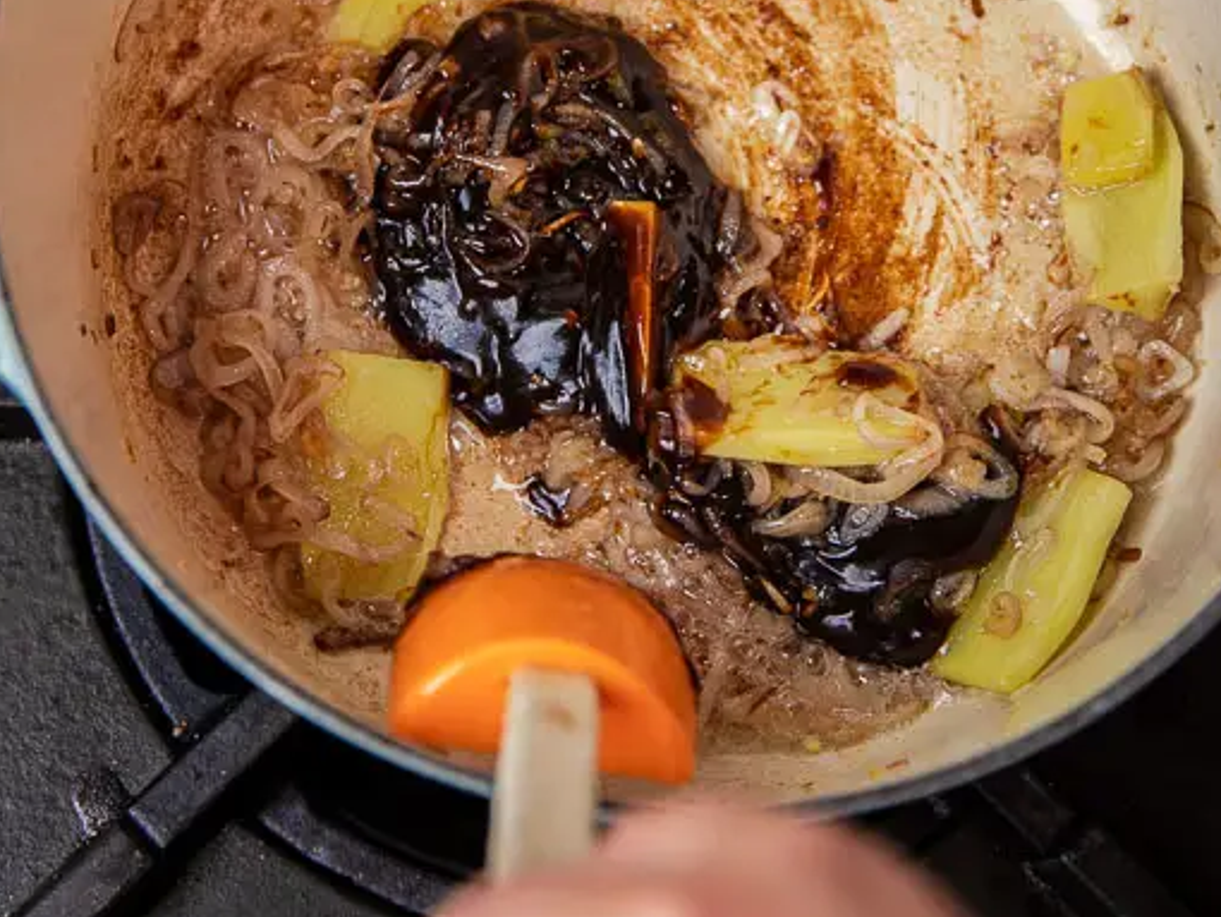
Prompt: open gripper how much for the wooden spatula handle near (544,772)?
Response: around 0.7 in

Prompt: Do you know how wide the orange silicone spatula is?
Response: around 2.3 in

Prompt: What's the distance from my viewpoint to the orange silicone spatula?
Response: around 16.8 in

